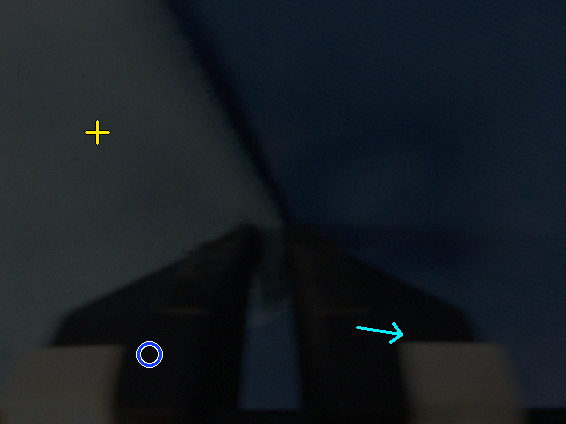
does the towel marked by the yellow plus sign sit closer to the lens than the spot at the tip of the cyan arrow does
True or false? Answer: false
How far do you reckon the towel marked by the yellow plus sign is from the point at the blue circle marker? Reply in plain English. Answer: Looks like 8.4 cm.
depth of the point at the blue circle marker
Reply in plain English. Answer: I'd estimate 7.8 cm.
